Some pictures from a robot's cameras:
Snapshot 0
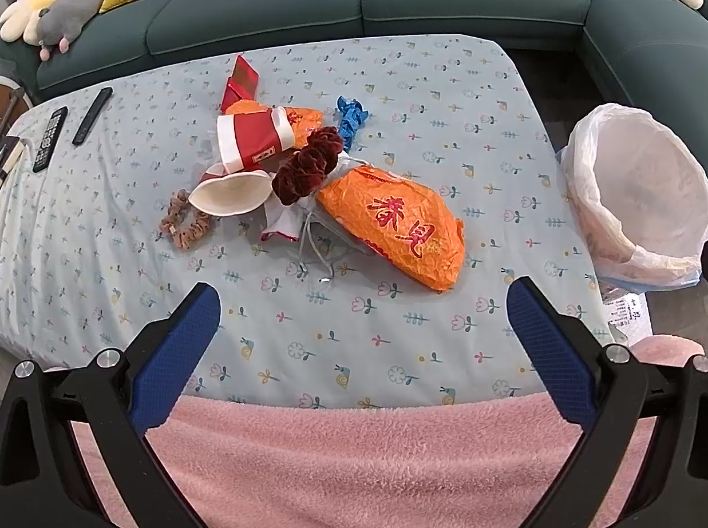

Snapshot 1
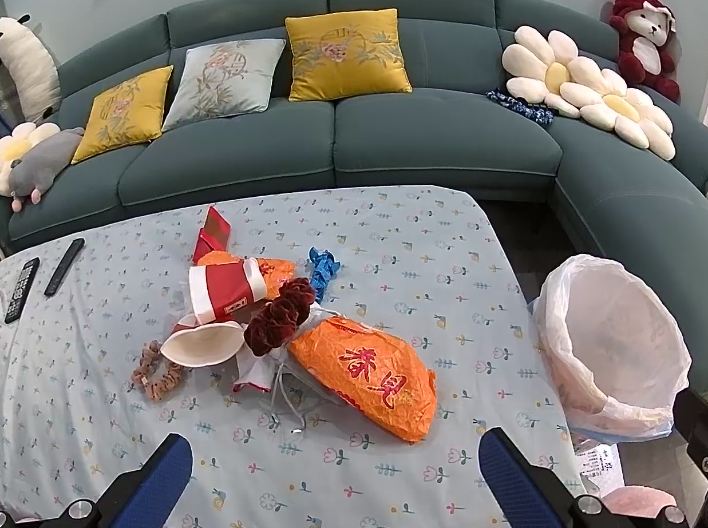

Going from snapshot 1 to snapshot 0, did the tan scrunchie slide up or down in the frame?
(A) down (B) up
B

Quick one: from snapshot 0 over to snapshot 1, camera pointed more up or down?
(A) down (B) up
B

